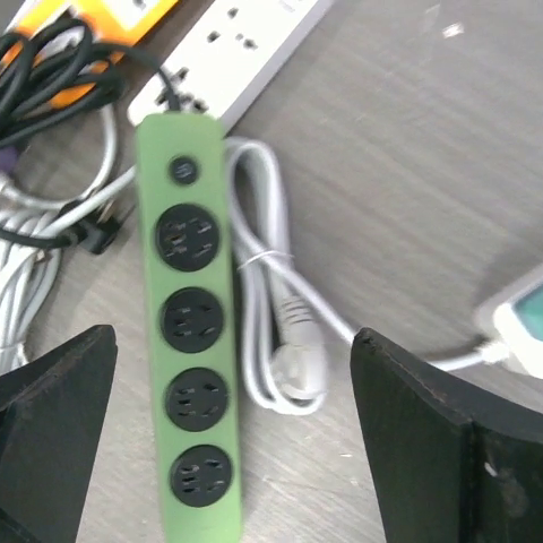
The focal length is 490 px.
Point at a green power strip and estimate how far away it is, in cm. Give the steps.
Location: (180, 147)
Endpoints: (148, 331), (233, 324)
Apparent size = sqrt((233 - 148)^2 + (331 - 324)^2) = 85 px
Physical size: about 4.6 cm
Depth = focal length * physical size / apparent size = 490 * 4.6 / 85 = 26.5 cm
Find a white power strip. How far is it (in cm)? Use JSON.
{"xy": [226, 59], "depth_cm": 28.8}
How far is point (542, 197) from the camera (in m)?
0.303
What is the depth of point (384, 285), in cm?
30.9
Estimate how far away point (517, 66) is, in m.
0.308
